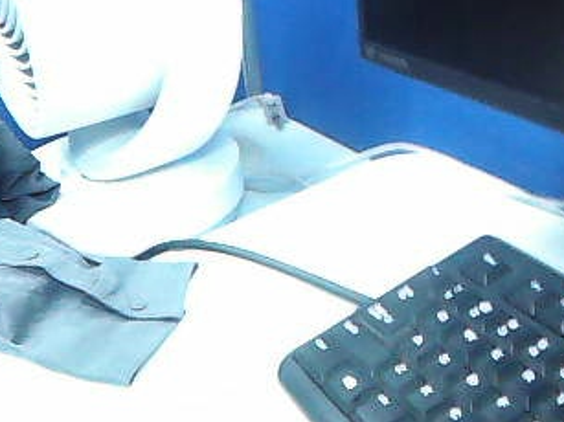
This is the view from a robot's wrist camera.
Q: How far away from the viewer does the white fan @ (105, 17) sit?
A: 21.0 inches.
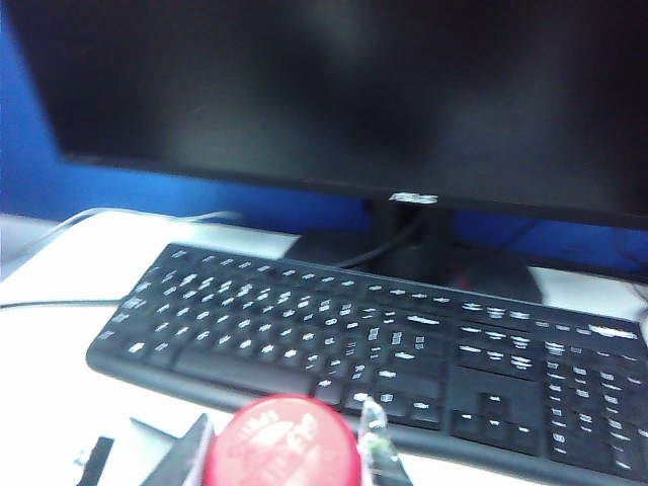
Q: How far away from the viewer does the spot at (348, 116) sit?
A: 12.6 inches.
